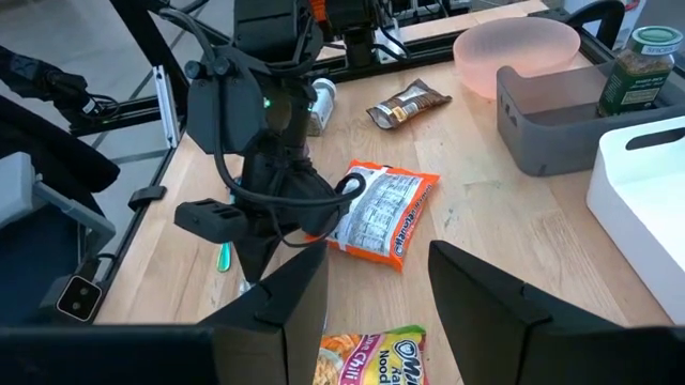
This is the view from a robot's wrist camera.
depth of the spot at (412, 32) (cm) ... 72.8
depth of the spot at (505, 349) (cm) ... 6.4
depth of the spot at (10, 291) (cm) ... 83.1
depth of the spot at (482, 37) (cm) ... 56.4
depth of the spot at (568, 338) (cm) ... 4.9
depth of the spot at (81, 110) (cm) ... 71.6
